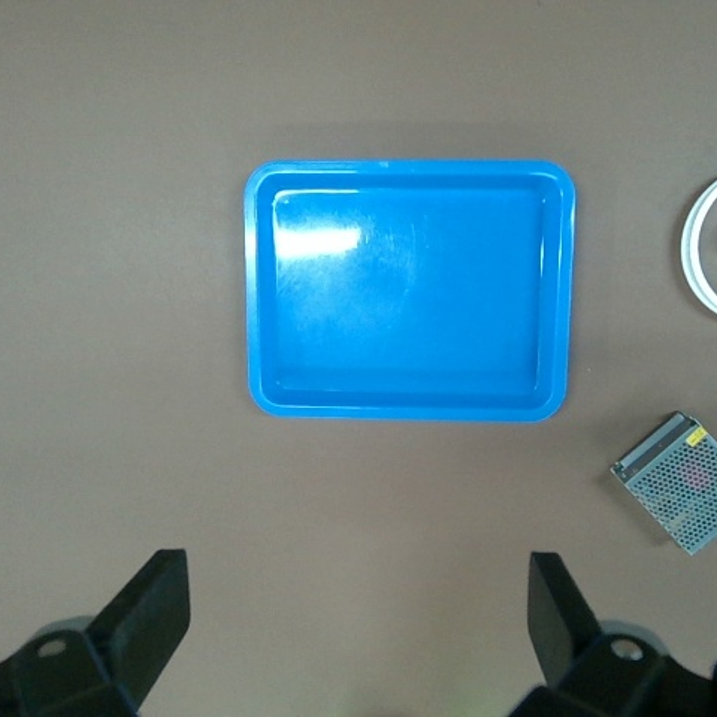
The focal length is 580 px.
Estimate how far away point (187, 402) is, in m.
0.655
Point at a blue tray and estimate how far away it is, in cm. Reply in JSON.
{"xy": [408, 280], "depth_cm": 62.4}
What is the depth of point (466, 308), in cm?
62.6
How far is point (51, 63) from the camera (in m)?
0.608
